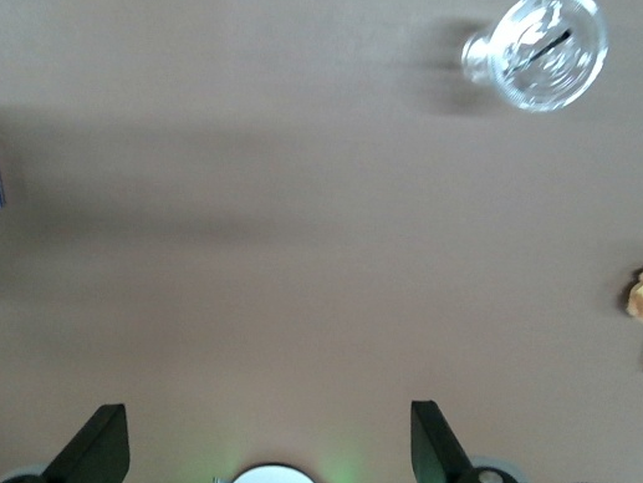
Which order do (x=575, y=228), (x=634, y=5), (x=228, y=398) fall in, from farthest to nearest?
(x=228, y=398)
(x=575, y=228)
(x=634, y=5)

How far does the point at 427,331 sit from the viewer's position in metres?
0.653

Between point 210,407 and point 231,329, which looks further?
point 210,407

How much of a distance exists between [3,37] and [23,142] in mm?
117

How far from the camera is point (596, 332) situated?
0.658 meters

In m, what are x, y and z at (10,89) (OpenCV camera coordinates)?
(-0.361, -0.177, 0.537)

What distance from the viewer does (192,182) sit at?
0.578 m

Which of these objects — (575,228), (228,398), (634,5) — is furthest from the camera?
(228,398)

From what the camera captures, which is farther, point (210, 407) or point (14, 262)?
point (210, 407)

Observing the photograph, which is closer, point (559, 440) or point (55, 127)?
point (55, 127)

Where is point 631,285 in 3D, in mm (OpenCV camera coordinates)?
(400, 57, 635)

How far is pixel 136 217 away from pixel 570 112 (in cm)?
53.2

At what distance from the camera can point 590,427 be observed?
71.1 centimetres

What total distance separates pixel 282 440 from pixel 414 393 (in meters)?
0.205

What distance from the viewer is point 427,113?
0.558m

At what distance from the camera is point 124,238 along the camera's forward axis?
60.1 centimetres

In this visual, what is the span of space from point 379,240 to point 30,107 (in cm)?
44.7

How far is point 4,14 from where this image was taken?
1.674ft

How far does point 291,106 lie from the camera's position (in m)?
0.552

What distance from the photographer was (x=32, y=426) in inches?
27.40

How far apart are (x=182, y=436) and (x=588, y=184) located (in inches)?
25.52

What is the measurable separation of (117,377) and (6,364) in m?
0.158

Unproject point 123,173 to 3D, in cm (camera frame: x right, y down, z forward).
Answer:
(-24.0, -8.2, 57.3)
